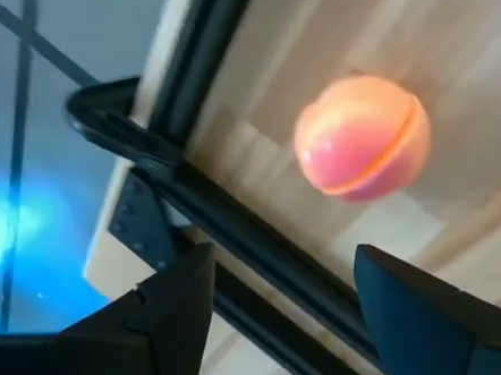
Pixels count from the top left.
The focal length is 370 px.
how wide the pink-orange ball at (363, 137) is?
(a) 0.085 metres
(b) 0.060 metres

b

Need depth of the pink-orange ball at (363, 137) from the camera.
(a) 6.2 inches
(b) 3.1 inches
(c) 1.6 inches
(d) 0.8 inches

a

